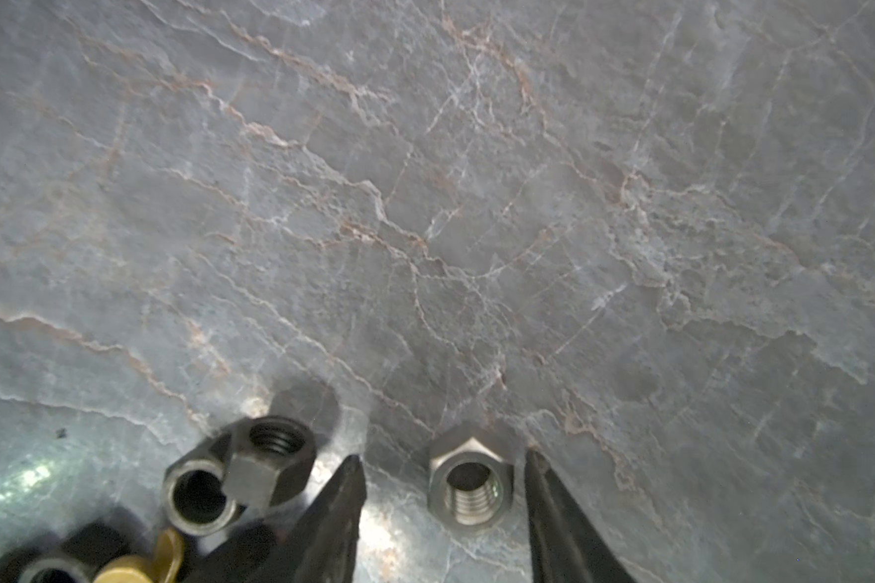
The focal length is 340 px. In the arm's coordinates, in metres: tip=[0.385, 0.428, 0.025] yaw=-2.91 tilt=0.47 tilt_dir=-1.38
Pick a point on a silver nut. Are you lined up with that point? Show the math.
Silver nut: at (470, 459)
Spot straight below the gripper: (452, 479)
Error right in the picture ≈ 0.005 m
Error up in the picture ≈ 0.007 m
Picture right, in the arm's axes = (cos(yaw), sin(yaw)) = (cos(-2.91), sin(-2.91)) = (-0.973, -0.230)
Picture up, in the arm's axes = (-sin(yaw), cos(yaw)) = (0.230, -0.973)
Move = error right × picture right + error up × picture up = 0.005 × (-0.973, -0.230) + 0.007 × (0.230, -0.973) = (-0.003, -0.008) m
Target = tip + move = (0.385, 0.428) + (-0.003, -0.008) = (0.382, 0.420) m
Length of the move = √((-0.003)² + (-0.008)²) = 0.009 m
Lined up (within 0.02 m)? 0.009 < 0.02, so yes
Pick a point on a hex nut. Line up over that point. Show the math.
Hex nut: at (202, 511)
Spot straight below the gripper: (452, 479)
Error right in the picture ≈ -0.070 m
Error up in the picture ≈ -0.008 m
Picture right, in the arm's axes = (cos(yaw), sin(yaw)) = (cos(-2.91), sin(-2.91)) = (-0.973, -0.230)
Picture up, in the arm's axes = (-sin(yaw), cos(yaw)) = (0.230, -0.973)
Move = error right × picture right + error up × picture up = -0.070 × (-0.973, -0.230) + (-0.008) × (0.230, -0.973) = (0.066, 0.024) m
Target = tip + move = (0.385, 0.428) + (0.066, 0.024) = (0.451, 0.452) m
Length of the move = √(0.066² + 0.024²) = 0.070 m
Lined up to begin with (within 0.02 m)? 0.070 ≥ 0.02, so no
